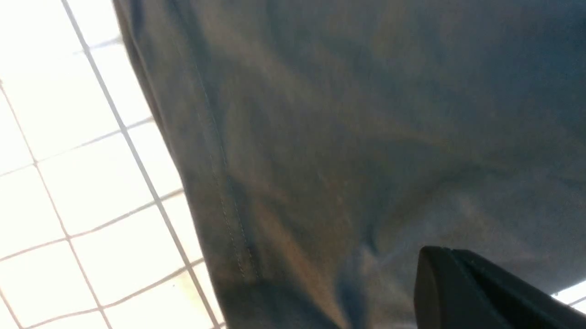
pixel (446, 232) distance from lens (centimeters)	21.8
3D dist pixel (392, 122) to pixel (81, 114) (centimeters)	14.6
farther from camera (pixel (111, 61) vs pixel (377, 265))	pixel (377, 265)
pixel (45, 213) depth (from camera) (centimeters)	20.0
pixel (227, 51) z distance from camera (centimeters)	19.1
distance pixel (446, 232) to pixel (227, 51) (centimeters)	14.4
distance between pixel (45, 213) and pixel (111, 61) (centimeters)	8.0
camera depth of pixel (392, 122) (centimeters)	20.7
